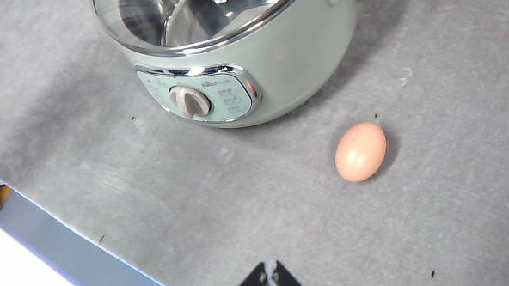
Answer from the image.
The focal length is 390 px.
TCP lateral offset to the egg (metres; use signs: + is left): -0.084
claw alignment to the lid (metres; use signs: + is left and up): (0.131, 0.097)
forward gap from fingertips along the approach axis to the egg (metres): 0.230
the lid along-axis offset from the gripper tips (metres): 0.363
